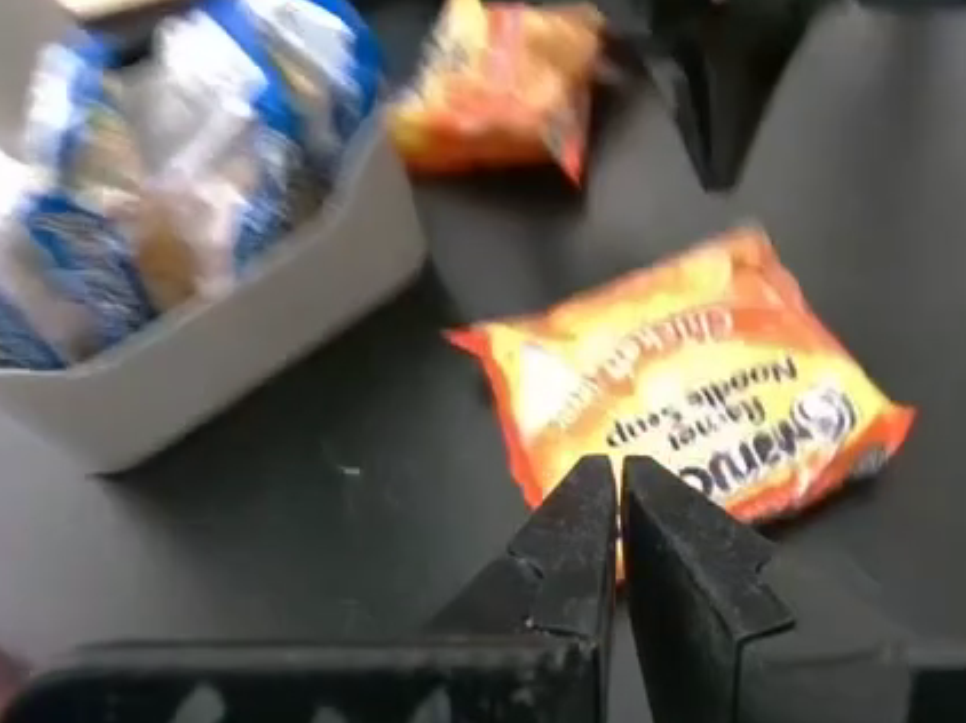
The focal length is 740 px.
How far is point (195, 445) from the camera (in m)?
0.31
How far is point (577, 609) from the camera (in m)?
0.06
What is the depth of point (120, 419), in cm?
28.6
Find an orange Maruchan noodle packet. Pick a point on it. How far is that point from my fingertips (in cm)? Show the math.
Where the fingertips would meet: at (617, 486), depth ≈ 11.0 cm
Orange Maruchan noodle packet: at (683, 369), depth ≈ 24.3 cm
Forward = object depth - fingertip depth = 24.3 - 11.0 = 13.3 cm
Right of the fingertips ≈ 3.4 cm
Down from the fingertips ≈ -1.5 cm
Distance = √(forward² + right² + down²) = √(13.3² + 3.4² + (-1.5)²) = 13.8 cm
